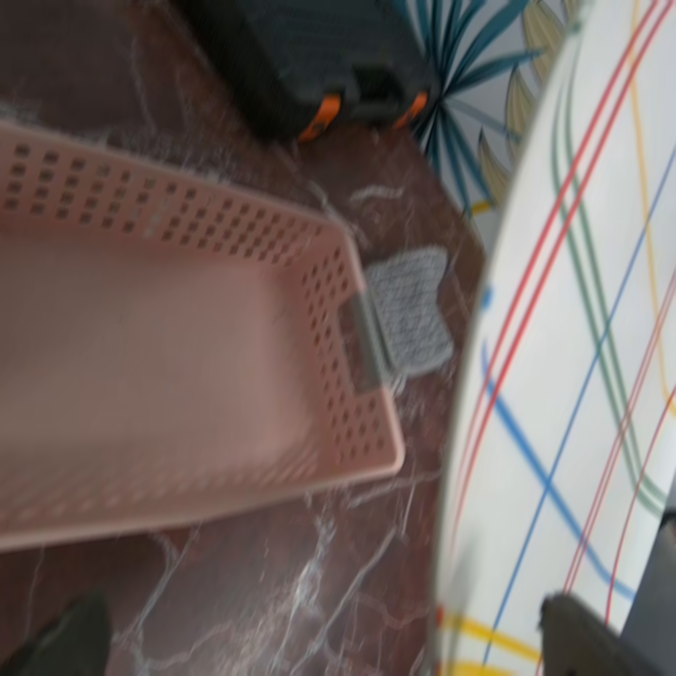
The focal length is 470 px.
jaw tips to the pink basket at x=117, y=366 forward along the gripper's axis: 22.8 cm.
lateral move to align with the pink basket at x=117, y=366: 14.5 cm left.
